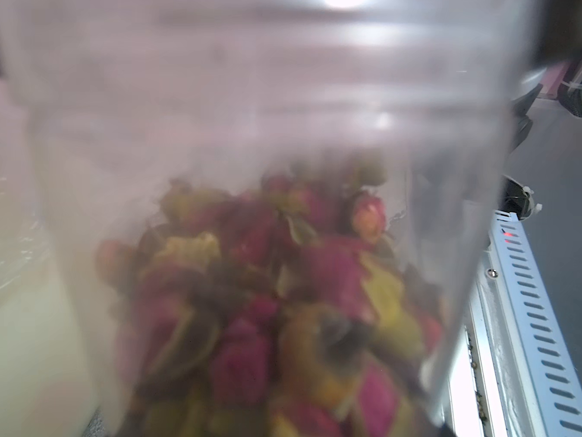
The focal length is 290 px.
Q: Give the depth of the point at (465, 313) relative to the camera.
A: 321 mm.
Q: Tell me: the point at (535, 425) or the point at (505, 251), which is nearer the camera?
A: The point at (535, 425).
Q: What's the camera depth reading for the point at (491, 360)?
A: 285 mm.
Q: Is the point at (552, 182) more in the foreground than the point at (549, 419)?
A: Nope.
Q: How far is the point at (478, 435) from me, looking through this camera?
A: 249 mm.
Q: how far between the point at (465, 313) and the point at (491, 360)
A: 46 mm.
